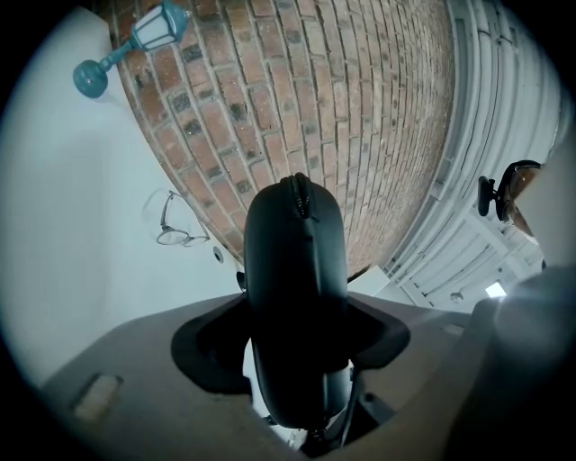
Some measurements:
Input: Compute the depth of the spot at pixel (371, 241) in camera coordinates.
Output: 109.4 centimetres.
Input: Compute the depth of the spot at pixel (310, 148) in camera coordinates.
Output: 38.3 centimetres.
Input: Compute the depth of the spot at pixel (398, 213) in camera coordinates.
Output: 99.8 centimetres.
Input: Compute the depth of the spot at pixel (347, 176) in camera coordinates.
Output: 51.4 centimetres.
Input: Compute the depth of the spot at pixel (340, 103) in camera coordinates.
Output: 31.5 centimetres.
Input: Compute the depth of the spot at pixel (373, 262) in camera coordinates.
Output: 161.1 centimetres.
